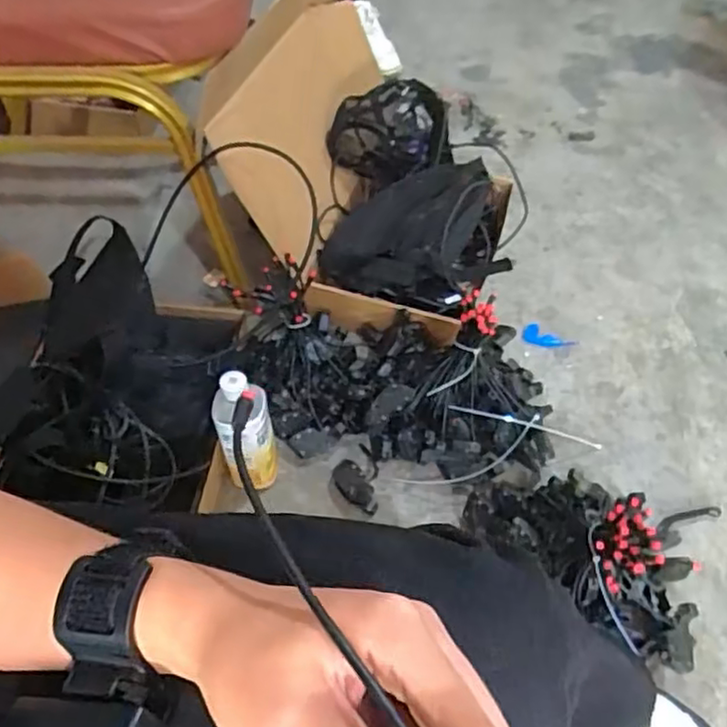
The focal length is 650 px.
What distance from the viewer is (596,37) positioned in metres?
1.639

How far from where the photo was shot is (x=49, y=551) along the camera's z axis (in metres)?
0.285

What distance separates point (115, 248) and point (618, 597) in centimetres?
80.7

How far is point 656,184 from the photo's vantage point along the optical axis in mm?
1316

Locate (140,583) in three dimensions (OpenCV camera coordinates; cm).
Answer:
(-8.6, 8.5, 25.0)

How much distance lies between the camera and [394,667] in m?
0.194

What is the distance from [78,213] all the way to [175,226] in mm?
188

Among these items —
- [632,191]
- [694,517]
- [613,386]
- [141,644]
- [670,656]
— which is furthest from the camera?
[632,191]

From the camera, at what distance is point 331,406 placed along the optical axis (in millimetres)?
924

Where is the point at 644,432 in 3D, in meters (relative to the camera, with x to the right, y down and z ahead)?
(0.411, 0.102, 0.950)

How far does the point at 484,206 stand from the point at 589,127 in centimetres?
51.4

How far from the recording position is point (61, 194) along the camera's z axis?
1.209 m

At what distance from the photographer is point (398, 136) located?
1.111 m

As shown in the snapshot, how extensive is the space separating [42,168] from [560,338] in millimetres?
964

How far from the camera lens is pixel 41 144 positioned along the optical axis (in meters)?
0.826

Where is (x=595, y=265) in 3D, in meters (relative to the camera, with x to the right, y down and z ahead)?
(0.412, -0.172, 1.166)

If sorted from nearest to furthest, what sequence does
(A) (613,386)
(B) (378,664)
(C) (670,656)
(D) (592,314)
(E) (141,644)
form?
1. (B) (378,664)
2. (E) (141,644)
3. (C) (670,656)
4. (A) (613,386)
5. (D) (592,314)

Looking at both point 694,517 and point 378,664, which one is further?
point 694,517

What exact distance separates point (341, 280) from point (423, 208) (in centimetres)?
16.8

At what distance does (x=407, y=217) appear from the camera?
103.3cm

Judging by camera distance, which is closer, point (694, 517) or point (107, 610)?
point (107, 610)

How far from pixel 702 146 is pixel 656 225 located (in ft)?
1.161

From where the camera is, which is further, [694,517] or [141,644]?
[694,517]
